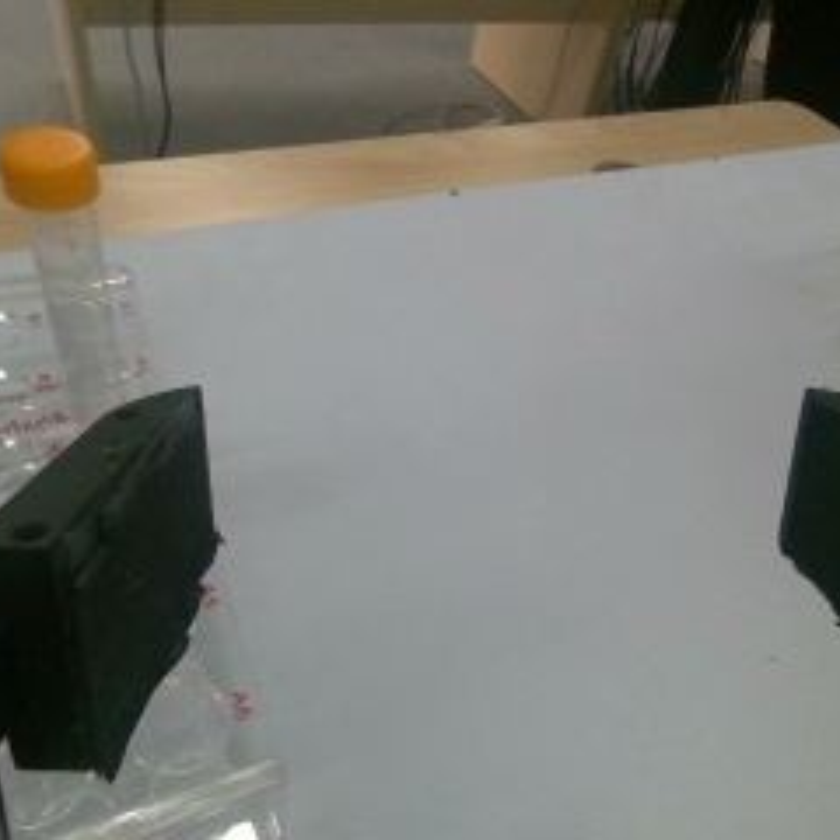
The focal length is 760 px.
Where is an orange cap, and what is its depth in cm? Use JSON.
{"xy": [47, 155], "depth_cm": 17.0}
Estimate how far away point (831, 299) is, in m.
0.404
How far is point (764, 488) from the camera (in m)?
0.301
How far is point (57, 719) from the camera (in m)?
0.068
